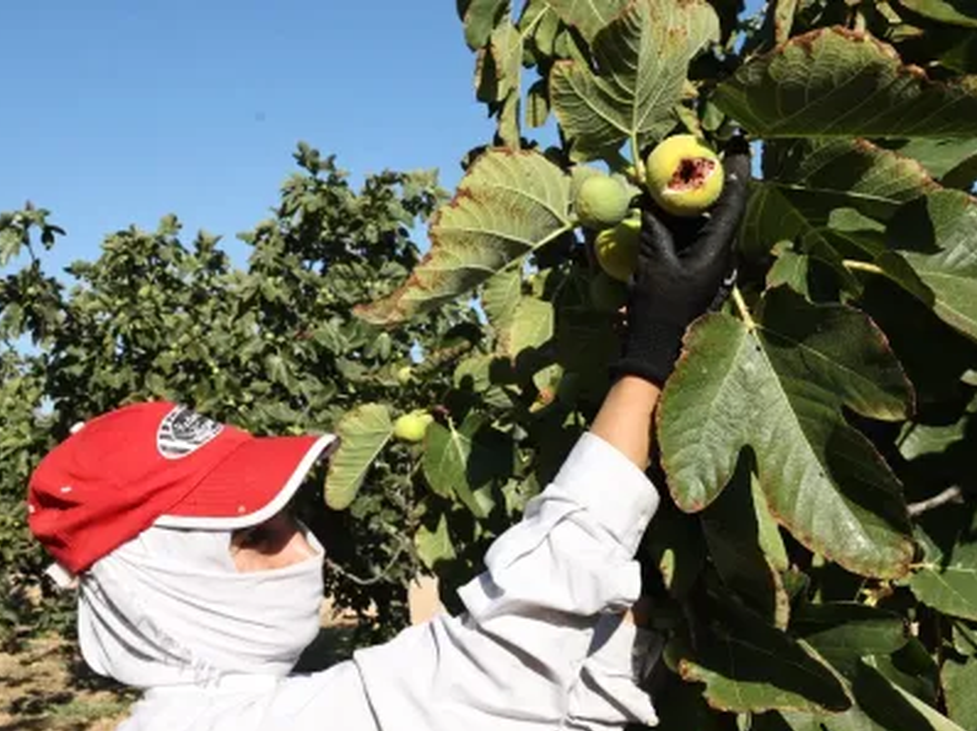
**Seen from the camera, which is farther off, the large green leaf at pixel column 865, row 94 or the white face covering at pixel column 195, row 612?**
white face covering

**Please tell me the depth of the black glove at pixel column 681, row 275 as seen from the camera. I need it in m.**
1.109

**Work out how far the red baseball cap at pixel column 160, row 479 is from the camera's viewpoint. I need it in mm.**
1442

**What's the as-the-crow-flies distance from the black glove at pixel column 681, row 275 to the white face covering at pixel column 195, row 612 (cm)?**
58.5

